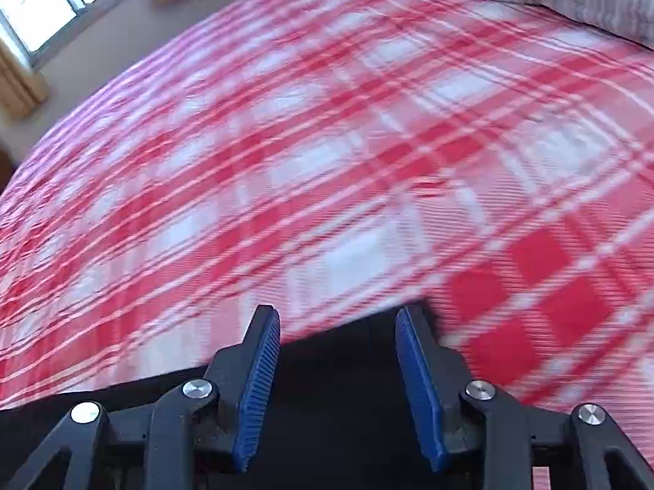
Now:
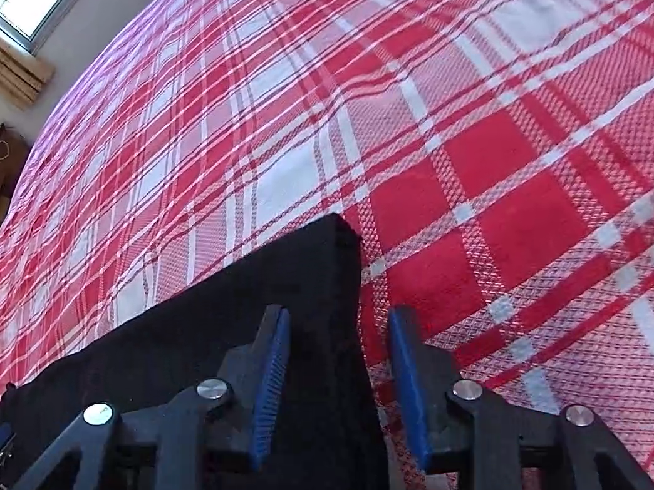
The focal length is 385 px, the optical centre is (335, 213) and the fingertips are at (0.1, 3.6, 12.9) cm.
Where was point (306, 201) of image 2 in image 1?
[380, 282]
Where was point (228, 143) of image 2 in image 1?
[276, 214]
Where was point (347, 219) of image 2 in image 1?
[426, 301]
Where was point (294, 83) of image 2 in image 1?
[345, 169]
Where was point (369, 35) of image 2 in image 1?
[419, 138]
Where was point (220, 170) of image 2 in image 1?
[275, 239]
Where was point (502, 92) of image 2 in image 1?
[546, 210]
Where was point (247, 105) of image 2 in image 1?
[292, 180]
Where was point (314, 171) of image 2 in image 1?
[385, 256]
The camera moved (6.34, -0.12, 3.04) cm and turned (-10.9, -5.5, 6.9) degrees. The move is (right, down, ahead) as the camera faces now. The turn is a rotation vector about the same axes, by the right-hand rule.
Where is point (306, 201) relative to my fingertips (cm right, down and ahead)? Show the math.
Match in image 1: (380, 282)
Lens distortion: small
With the camera's turn undone = (380, 282) rotated by (10.9, 5.5, -6.9) degrees = (421, 201)
Shift in x = 421 - 306 = 115 px
Pixels from centre = 421 - 335 = 86 px
Depth = (focal length × move right - pixels from centre × move ahead) / shift = (385 × 6.34 - 86 × 3.04) / 115 = (2440.9 - 261.44) / 115 = 2179.46 / 115 = 19.0 cm
Right of the camera = (x - centre x) × depth / focal length = (306 - 335) × 19.0 / 385 = -1.4 cm
Down from the camera = (y - centre y) × depth / focal length = (201 - 213) × 19.0 / 385 = -0.6 cm
From the fingertips = (right, down, depth) - fingertips = (-1.4, -0.6, 19.0) - (0.1, 3.6, 12.9) = (-1.5, -4.2, 6.1) cm
Would closing now pinch that exact spot? no
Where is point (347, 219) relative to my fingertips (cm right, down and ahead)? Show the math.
Match in image 1: (426, 301)
Lens distortion: small
With the camera's turn undone = (426, 301) rotated by (10.9, 5.5, -6.9) degrees = (469, 214)
Shift in x = 469 - 347 = 122 px
Pixels from centre = 469 - 335 = 134 px
Depth = (focal length × move right - pixels from centre × move ahead) / shift = (385 × 6.34 - 134 × 3.04) / 122 = (2440.9 - 407.36) / 122 = 2033.54 / 122 = 16.7 cm
Right of the camera = (x - centre x) × depth / focal length = (347 - 335) × 16.7 / 385 = 0.5 cm
Down from the camera = (y - centre y) × depth / focal length = (219 - 213) × 16.7 / 385 = 0.3 cm
From the fingertips = (right, down, depth) - fingertips = (0.5, 0.3, 16.7) - (0.1, 3.6, 12.9) = (0.4, -3.3, 3.8) cm
Would closing now pinch that exact spot? no
